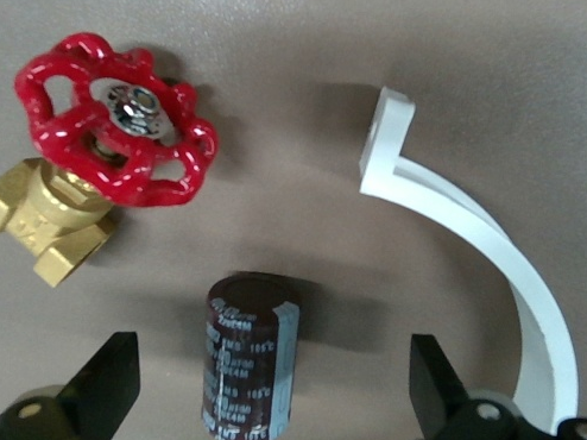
Suppose a robot must pull the white curved bracket, not push it, so it lines up with the image centre. Which side of the white curved bracket should the gripper hold, left or right?
left
With x counting up from the image's left edge, would assigning the dark electrolytic capacitor's x to the white curved bracket by mistake give an x that is too small or too large?
too small
Between the dark electrolytic capacitor and the red-handled brass valve, which has the larger pixel column number, counting from the image's left edge: the red-handled brass valve or the dark electrolytic capacitor?
the dark electrolytic capacitor
If detections are sorted by top-left-origin y in descending order, which comes first, the red-handled brass valve or the white curved bracket?
the white curved bracket
Suppose the arm on whichever side of the frame is closer handles the red-handled brass valve. Is that the right-side arm?
no
